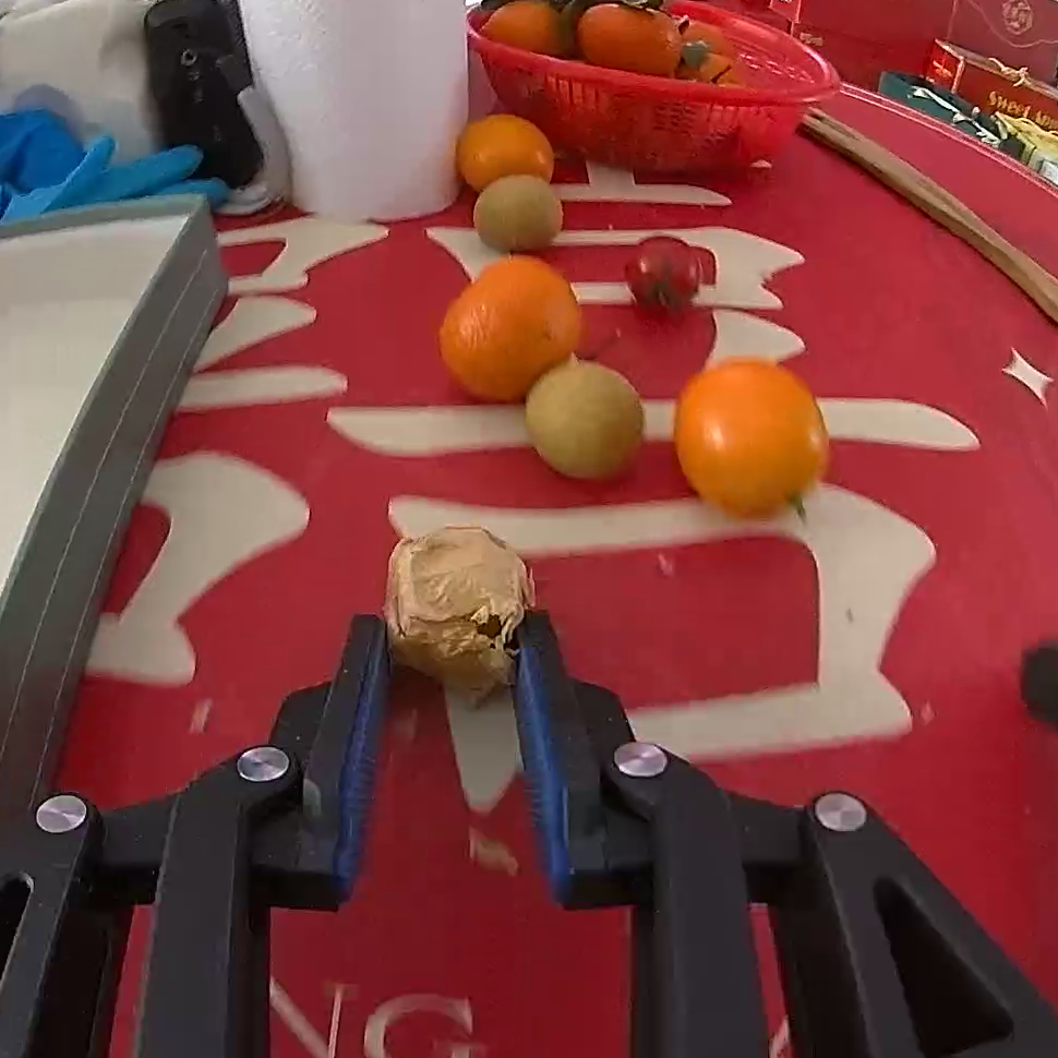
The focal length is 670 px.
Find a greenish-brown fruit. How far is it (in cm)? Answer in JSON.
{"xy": [586, 418], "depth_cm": 14.1}
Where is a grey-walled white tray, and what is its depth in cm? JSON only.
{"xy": [101, 421], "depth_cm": 13.5}
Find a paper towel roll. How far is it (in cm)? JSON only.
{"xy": [371, 72], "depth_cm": 18.7}
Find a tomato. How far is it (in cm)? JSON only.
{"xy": [665, 274], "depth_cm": 17.6}
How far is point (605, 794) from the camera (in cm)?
7.3
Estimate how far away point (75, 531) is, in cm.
12.4
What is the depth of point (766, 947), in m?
0.088
